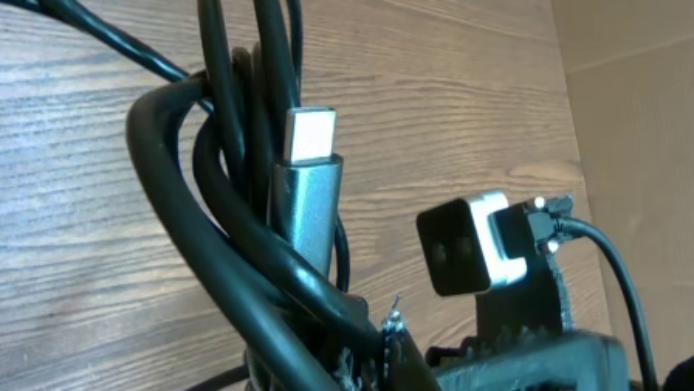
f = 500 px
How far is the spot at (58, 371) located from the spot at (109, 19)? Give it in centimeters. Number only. 23.1
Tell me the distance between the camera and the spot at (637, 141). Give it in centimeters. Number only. 79.5
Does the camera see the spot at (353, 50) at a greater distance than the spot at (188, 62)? Yes
